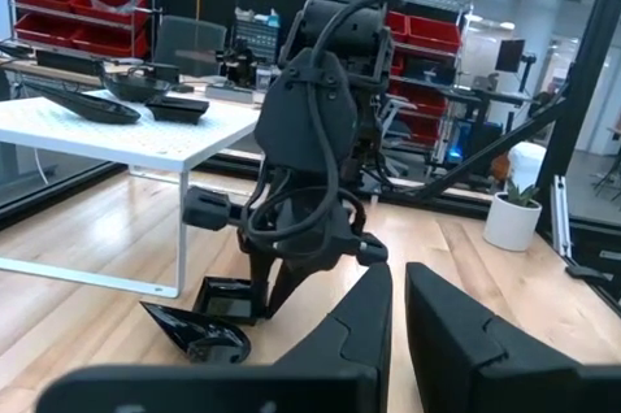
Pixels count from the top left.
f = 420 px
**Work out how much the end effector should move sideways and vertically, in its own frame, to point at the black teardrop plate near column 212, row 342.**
left: 127 mm, down: 150 mm

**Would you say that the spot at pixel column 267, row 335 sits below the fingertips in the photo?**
yes

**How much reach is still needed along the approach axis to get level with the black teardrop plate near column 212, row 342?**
173 mm

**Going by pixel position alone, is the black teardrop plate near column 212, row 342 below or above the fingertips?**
below

